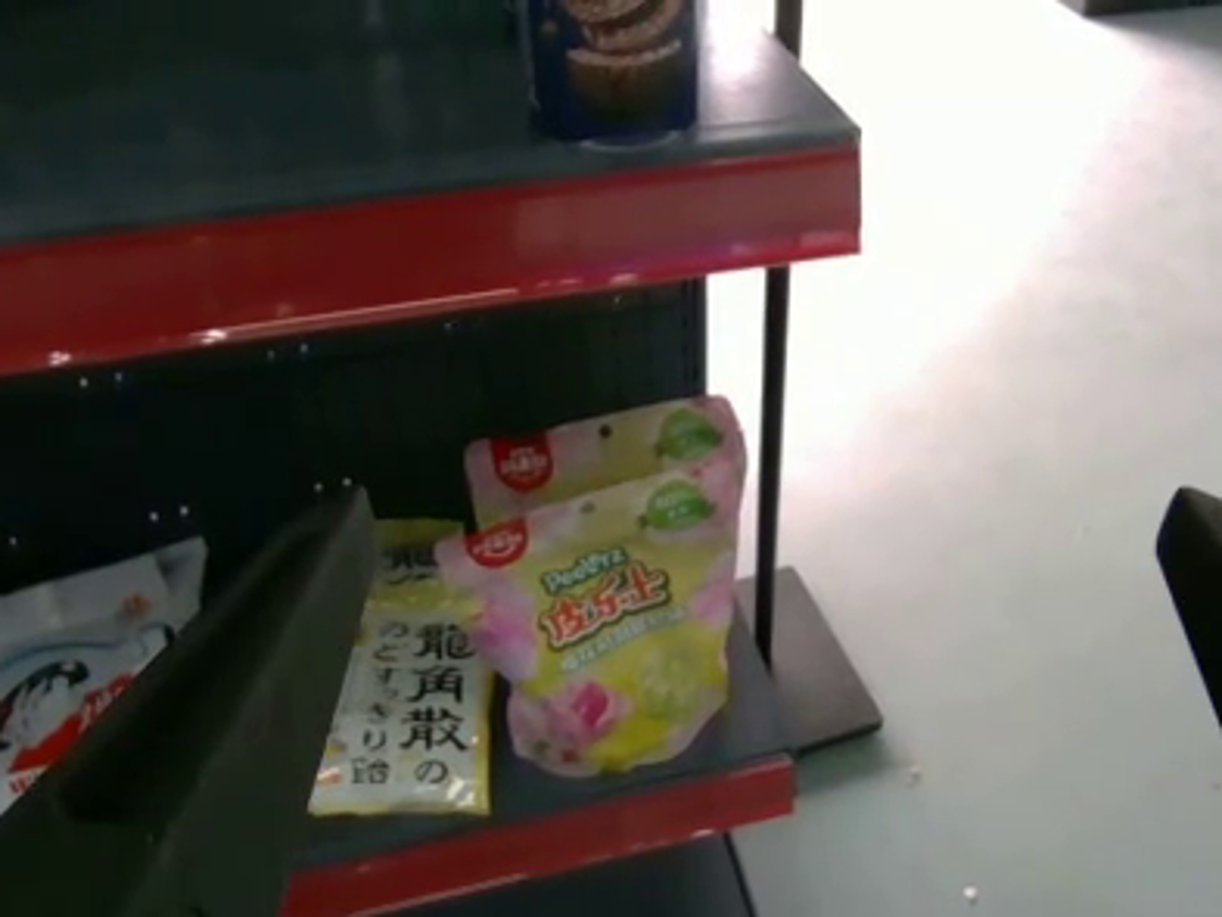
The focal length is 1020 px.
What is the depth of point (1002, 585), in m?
1.583
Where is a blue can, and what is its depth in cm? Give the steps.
Position in the image: (607, 48)
Opposite edges: (530, 69), (698, 69)
Size in pixels = 698 - 530 = 168 px
Physical size ≈ 6.0 cm
Depth = focal length · physical size / size in pixels = 1020 · 6.0 / 168 = 36.4 cm
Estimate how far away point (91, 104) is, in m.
0.422
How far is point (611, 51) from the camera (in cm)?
34.9
